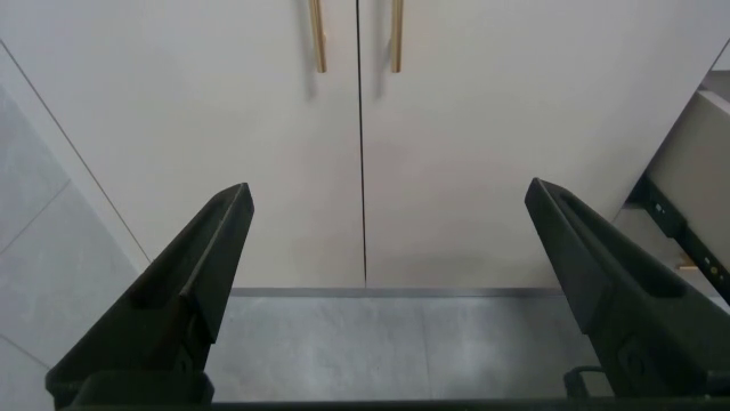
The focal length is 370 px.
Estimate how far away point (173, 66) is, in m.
0.36
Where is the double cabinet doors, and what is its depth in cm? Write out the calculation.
Position in the image: (365, 148)
Edge pixels: (73, 144), (659, 144)
Span in the image = 659 − 73 = 586 px
Physical span ≈ 69.8 cm
Distance from the camera = focal length × physical span ÷ span in the image = 370 × 69.8 ÷ 586 = 44.1 cm
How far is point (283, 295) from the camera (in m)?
0.74
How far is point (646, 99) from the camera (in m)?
0.40
